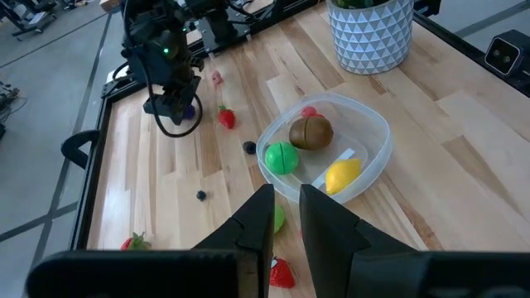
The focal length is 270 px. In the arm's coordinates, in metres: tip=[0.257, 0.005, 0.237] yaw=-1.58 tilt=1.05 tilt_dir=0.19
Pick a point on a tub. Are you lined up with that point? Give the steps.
Tub: pixel (377, 132)
Where the gripper would land if it went straight down: below the image
Gap right in the image: about 0.079 m
Gap up in the image: about 0.223 m
Image right, in the arm's axes = (cos(yaw), sin(yaw)) = (cos(-1.58), sin(-1.58)) = (-0.009, -1.000)
Image up, in the arm's axes = (-sin(yaw), cos(yaw)) = (1.000, -0.009)
Move = gap right * image right + gap up * image up = 0.079 * (-0.009, -1.000) + 0.223 * (1.000, -0.009) = (0.222, -0.081) m
New position = tip + move = (0.257, 0.005) + (0.222, -0.081) = (0.479, -0.076) m
Distance to move = sqrt(0.222^2 + (-0.081)^2) = 0.236 m
Lined up (within 0.02 m)? 0.236 >= 0.02, so no
